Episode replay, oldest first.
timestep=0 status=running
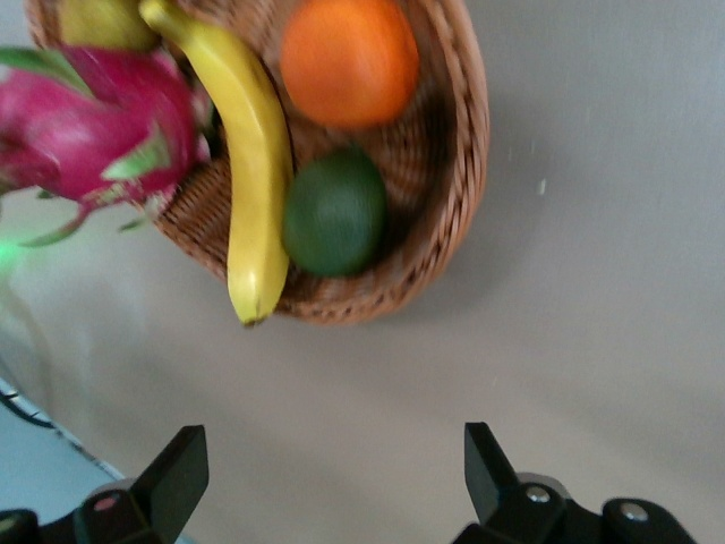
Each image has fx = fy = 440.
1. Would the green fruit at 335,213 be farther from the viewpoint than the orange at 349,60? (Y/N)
Y.
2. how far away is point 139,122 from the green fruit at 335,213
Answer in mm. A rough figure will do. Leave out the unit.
128
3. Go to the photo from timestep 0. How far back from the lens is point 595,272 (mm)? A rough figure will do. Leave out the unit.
275
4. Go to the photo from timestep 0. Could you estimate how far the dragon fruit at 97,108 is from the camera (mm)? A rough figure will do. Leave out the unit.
244
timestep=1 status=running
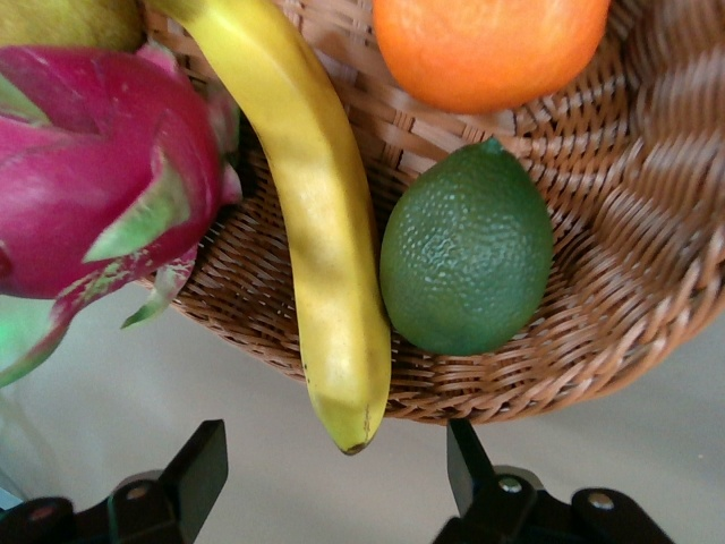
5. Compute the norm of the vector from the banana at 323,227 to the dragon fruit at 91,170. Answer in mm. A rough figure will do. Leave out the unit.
83
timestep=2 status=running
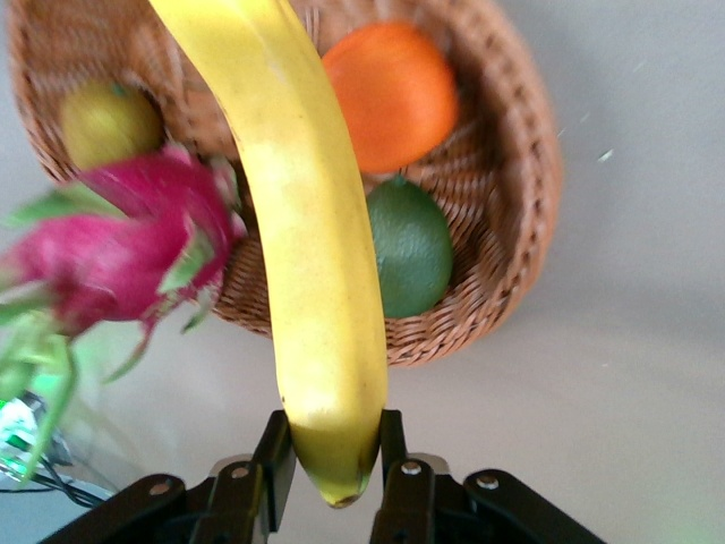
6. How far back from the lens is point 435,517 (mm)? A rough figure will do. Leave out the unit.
98
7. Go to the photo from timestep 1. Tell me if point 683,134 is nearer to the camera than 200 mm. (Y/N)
Y.
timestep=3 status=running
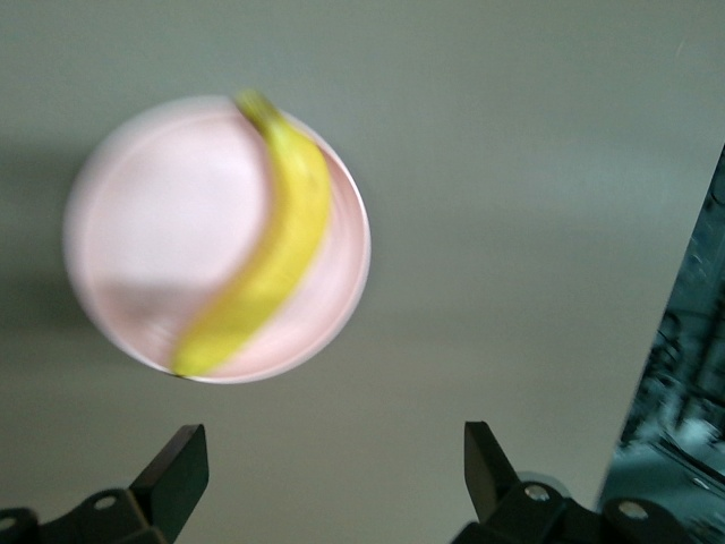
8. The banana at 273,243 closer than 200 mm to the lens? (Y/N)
N.
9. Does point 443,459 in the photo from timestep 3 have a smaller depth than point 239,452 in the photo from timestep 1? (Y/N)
N.
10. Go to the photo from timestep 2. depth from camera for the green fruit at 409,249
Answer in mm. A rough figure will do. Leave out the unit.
235
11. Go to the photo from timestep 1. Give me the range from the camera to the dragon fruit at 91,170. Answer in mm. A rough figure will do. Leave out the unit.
144
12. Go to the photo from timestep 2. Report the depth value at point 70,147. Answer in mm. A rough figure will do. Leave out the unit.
279
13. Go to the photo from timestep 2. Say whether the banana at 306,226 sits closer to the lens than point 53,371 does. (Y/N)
Y.
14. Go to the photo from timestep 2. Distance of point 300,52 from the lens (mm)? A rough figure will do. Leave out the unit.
117
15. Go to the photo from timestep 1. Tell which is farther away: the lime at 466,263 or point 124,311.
point 124,311
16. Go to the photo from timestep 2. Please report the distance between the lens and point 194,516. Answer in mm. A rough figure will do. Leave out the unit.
105
